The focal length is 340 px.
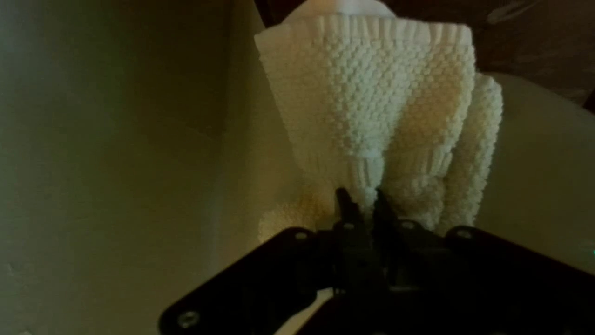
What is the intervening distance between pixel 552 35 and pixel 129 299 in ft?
1.240

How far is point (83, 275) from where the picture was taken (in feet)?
0.831

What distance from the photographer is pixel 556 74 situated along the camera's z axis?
0.845ft

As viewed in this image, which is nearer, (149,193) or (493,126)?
(493,126)

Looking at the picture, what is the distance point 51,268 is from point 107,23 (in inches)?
8.70

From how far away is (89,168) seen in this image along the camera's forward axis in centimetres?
27.6

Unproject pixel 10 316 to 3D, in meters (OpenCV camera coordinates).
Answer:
(-0.169, 0.088, 0.202)

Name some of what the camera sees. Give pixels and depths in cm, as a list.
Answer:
- cream towel (362, 88): 14.6 cm

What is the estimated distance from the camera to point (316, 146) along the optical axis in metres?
0.162

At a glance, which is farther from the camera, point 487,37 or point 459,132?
point 487,37

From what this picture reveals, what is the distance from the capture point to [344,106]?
0.485ft

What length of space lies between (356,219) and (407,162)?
0.148 feet

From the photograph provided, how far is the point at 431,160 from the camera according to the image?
158 mm

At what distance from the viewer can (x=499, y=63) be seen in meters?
0.245

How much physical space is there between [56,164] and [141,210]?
94mm

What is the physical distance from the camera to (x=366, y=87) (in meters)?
0.146

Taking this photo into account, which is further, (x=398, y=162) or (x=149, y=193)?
(x=149, y=193)

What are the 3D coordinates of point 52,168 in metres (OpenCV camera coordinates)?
(-0.174, 0.001, 0.244)
